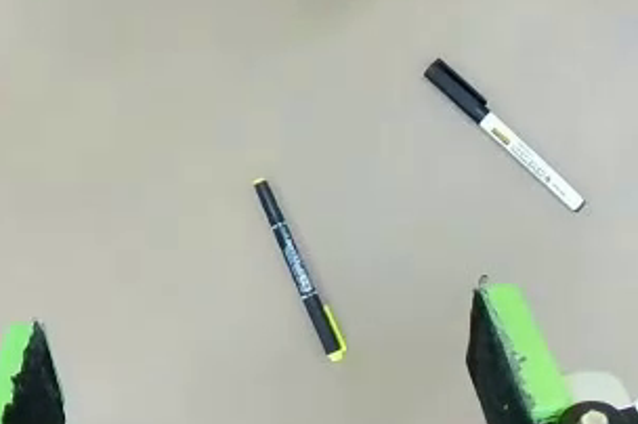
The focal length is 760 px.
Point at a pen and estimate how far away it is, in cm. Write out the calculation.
Location: (296, 269)
Opposite edges: (260, 182), (341, 360)
Apparent size = sqrt((341 - 260)^2 + (360 - 182)^2) = 196 px
True size ≈ 13.5 cm
Distance from the camera = focal length * true size / apparent size = 760 * 13.5 / 196 = 52.3 cm
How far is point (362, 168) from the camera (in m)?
0.507
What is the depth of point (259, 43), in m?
0.538
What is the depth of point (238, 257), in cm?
52.5
